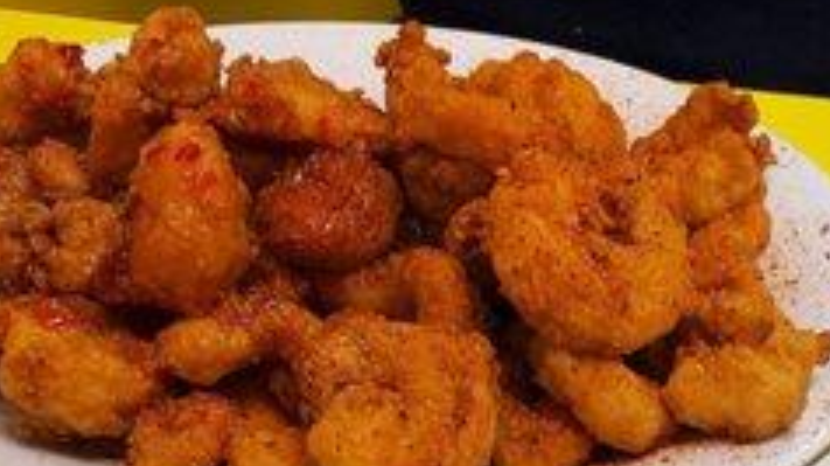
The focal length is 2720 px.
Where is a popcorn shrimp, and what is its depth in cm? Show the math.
Position in the image: (586, 254)
Opposite edges: (499, 183), (674, 324)
Span in pixels = sqrt((674 - 499)^2 + (324 - 183)^2) = 225 px
Actual span ≈ 4.8 cm
Depth = focal length * actual span / span in pixels = 2720 * 4.8 / 225 = 58.0 cm
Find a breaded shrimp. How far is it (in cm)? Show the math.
Position in the image: (492, 106)
Opposite edges: (386, 85), (621, 131)
Span in pixels = sqrt((621 - 386)^2 + (131 - 85)^2) = 239 px
Actual span ≈ 5.3 cm
Depth = focal length * actual span / span in pixels = 2720 * 5.3 / 239 = 60.3 cm
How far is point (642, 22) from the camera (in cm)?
77.1
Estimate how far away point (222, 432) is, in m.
0.574
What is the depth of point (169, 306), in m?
0.587
